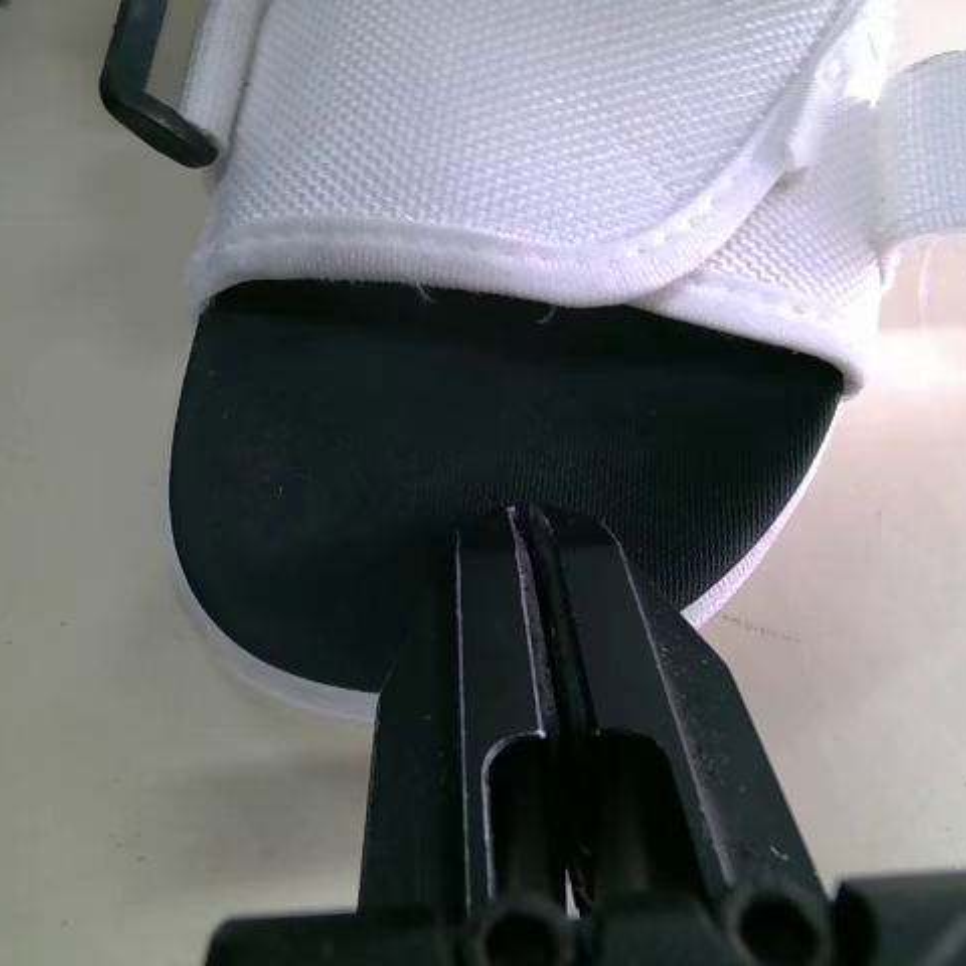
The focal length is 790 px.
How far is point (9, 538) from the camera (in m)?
0.122
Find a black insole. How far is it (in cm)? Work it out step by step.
Location: (357, 417)
Opposite edges: (172, 468), (767, 526)
Size in pixels = √((767 − 172)² + (526 − 468)²) = 598 px
Real size ≈ 7.6 cm
Distance = focal length × real size ÷ size in pixels = 790 × 7.6 ÷ 598 = 10.0 cm
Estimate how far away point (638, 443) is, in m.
0.102
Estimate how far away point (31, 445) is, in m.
0.126
